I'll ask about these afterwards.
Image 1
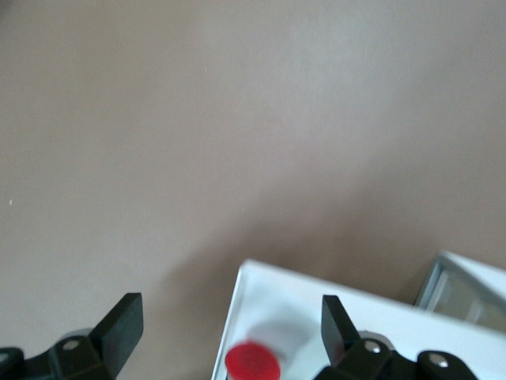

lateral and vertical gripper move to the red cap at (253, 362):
1 cm right; 6 cm down
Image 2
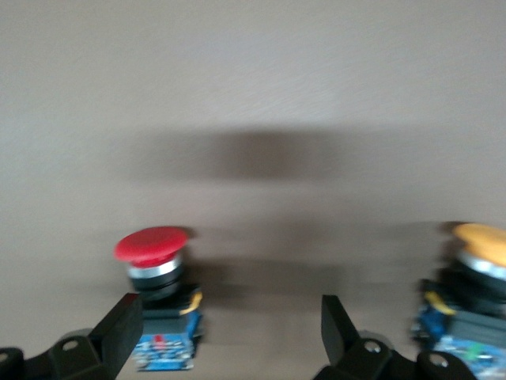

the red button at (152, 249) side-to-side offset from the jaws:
4 cm left
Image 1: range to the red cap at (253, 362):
20 cm
